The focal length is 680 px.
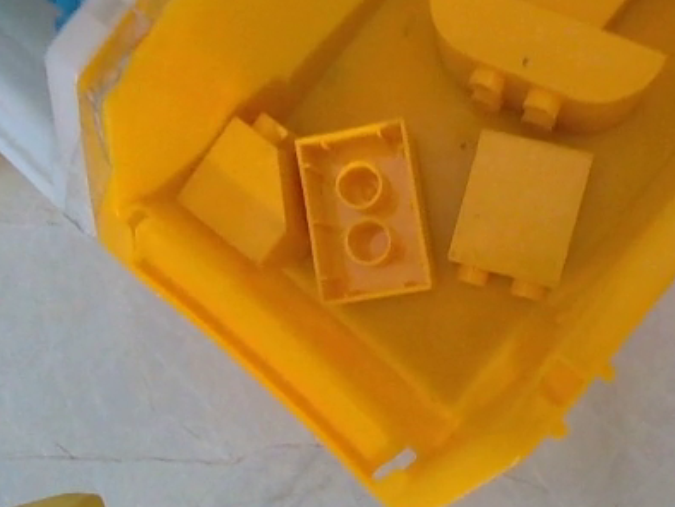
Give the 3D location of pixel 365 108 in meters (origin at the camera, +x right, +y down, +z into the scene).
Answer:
(0.009, -0.045, 0.212)

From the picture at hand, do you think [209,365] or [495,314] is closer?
[495,314]

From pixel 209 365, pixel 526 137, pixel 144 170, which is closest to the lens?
pixel 144 170

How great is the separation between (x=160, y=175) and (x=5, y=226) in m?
0.095

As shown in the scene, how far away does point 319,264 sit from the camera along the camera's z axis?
0.618ft

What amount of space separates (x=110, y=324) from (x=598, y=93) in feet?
0.557

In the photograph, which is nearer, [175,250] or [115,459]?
[175,250]

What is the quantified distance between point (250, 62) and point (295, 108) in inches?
1.46

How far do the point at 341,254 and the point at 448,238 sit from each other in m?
0.034

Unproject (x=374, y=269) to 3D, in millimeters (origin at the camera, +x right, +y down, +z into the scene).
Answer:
(11, 5, 189)

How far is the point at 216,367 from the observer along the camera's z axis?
222 mm

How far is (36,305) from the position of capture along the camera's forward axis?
240 mm

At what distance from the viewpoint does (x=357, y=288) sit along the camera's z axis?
19.1cm

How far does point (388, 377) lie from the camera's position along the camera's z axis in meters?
0.190

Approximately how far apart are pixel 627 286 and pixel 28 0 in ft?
0.736

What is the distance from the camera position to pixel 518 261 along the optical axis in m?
0.182

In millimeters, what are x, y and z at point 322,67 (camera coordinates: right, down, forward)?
(-4, -58, 211)

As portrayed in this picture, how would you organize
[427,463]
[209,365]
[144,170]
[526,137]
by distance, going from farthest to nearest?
[209,365], [526,137], [144,170], [427,463]

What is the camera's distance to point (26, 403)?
23.9 centimetres

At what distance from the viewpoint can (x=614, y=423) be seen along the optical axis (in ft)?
0.625

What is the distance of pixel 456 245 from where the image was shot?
187 mm

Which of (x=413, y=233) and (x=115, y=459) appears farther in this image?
(x=115, y=459)

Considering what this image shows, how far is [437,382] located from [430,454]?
47mm
